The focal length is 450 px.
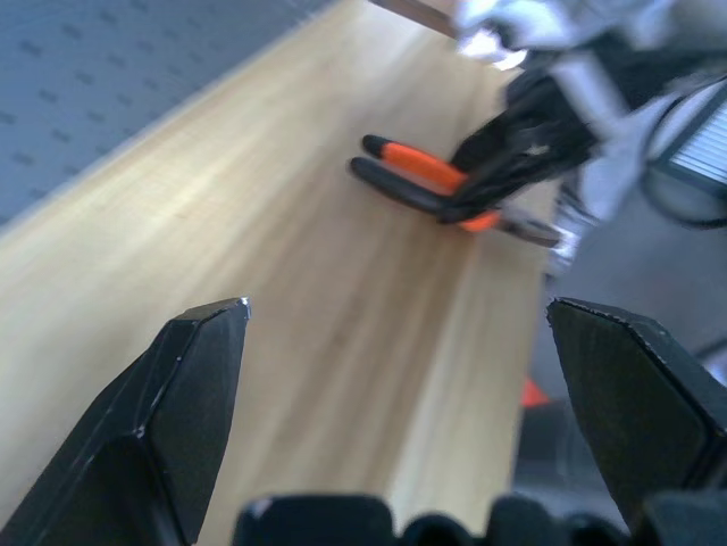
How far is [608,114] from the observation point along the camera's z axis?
0.23 metres

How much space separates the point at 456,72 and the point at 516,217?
0.24m

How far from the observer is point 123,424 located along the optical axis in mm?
60

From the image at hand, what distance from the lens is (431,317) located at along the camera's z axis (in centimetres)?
26.8

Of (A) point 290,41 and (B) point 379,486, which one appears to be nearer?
(B) point 379,486

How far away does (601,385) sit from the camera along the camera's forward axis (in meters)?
0.08

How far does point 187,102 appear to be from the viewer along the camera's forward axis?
0.33 m

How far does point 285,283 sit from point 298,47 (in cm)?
28.1

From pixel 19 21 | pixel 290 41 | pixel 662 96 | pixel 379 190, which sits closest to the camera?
pixel 19 21

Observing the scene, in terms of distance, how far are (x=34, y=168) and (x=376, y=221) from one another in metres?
0.20

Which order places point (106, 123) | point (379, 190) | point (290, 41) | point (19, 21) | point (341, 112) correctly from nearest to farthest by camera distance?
point (19, 21) < point (106, 123) < point (379, 190) < point (341, 112) < point (290, 41)

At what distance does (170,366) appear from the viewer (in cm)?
6.8

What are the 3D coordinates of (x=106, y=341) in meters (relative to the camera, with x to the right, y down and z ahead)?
(-0.122, 0.031, 0.213)

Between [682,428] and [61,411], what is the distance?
0.22 meters

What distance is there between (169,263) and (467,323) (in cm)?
17.6

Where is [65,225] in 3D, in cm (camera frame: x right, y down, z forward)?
(-16.5, -2.8, 24.7)

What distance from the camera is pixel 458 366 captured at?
0.25 m

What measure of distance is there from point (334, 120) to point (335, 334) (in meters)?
0.20

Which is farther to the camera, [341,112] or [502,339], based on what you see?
[341,112]

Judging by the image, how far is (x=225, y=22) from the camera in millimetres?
334

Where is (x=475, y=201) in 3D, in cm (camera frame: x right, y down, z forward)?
(7.1, -4.7, 28.0)

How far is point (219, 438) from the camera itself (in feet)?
0.27

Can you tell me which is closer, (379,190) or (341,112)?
(379,190)
